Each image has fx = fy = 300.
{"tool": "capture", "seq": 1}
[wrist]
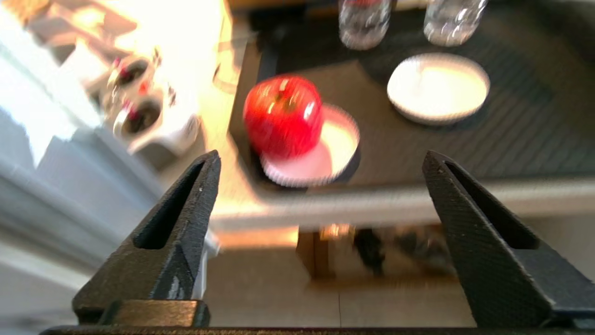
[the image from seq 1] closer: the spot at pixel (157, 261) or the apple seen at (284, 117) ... spot at pixel (157, 261)
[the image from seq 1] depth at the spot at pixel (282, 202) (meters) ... 0.309
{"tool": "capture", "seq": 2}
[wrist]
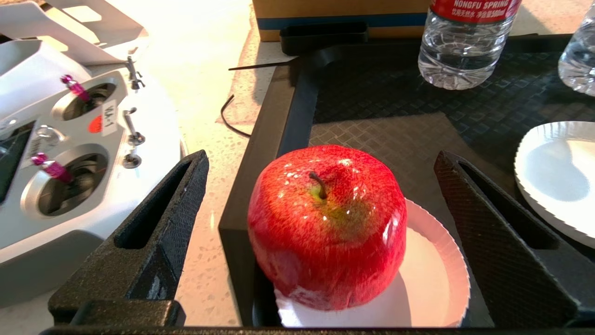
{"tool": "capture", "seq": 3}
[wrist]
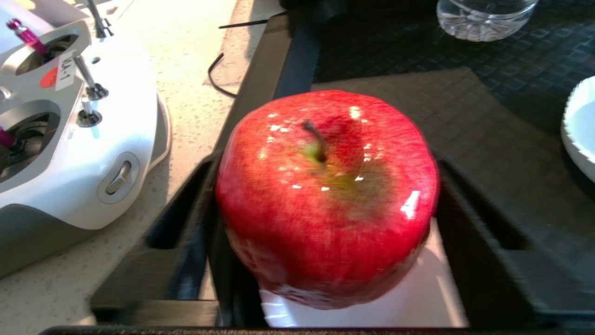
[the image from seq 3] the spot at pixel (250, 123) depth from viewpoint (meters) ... 0.093
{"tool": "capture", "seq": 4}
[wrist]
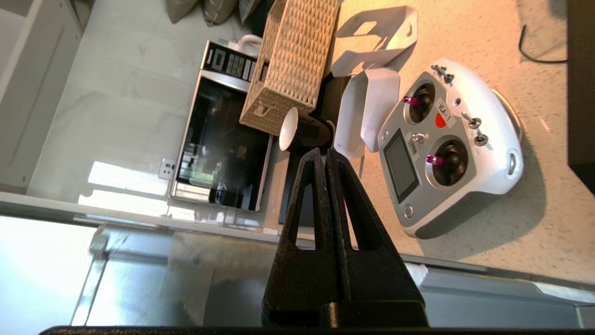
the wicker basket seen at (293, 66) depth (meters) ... 0.720
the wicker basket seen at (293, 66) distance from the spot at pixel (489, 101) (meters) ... 0.521
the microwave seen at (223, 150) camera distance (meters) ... 0.969
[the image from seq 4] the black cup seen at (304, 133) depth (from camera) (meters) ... 0.595
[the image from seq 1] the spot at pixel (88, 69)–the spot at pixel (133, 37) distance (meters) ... 0.116
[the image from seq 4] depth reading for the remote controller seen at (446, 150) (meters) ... 0.295
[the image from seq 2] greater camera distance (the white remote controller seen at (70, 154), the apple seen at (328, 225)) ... white remote controller
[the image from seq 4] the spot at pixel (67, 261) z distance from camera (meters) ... 0.555
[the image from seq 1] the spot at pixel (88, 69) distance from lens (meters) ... 0.451
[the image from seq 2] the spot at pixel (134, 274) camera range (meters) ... 0.067
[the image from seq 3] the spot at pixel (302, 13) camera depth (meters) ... 0.246
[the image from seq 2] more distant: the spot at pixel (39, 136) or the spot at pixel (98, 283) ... spot at pixel (39, 136)
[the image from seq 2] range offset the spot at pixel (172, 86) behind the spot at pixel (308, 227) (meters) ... 0.205
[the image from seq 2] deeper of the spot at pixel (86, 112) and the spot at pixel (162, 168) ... spot at pixel (86, 112)
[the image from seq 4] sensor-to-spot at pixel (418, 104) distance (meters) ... 0.350
